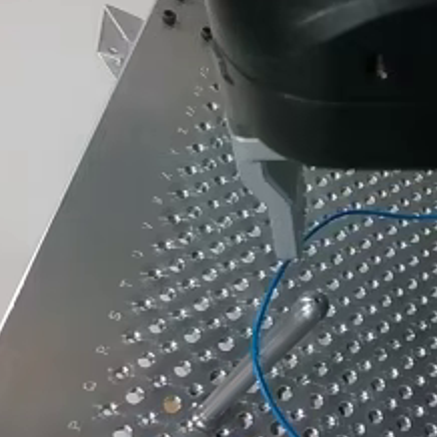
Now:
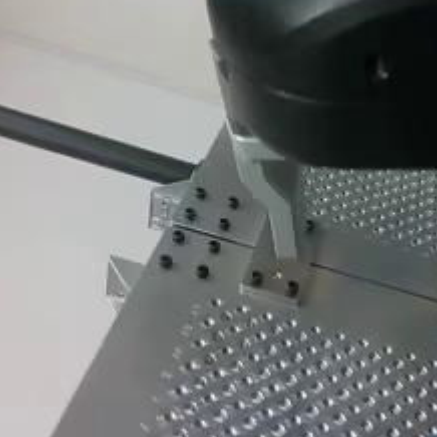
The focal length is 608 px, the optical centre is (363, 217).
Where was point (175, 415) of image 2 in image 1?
[193, 168]
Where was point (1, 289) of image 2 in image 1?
out of view
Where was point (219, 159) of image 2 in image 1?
out of view
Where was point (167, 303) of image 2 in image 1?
[174, 61]
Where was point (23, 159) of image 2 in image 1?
out of view
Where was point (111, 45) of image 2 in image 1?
out of view
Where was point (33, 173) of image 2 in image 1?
out of view
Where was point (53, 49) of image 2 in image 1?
out of view
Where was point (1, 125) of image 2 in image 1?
out of view
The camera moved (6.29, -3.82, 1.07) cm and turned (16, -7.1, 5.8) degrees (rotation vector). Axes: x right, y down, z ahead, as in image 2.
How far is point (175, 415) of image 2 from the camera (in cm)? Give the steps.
Same point in image 1: (193, 168)
Lens distortion: small
Without the rotation = (193, 168) rotated by (-16, 7.1, -5.8) degrees = (274, 352)
Parallax in x = 274 − 175 = 99 px
Pixels from centre = 274 − 363 = -89 px
Depth = (focal length × move right − pixels from centre × move ahead) ÷ parallax = (608 × 6.29 − (-89) × 1.07) ÷ 99 = (3824.32 − (-95.23)) ÷ 99 = 3919.55 ÷ 99 = 39.6 cm
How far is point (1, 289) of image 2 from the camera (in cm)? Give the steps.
Same point in image 1: out of view, so can't triangulate
Depth ≈ 135.3 cm
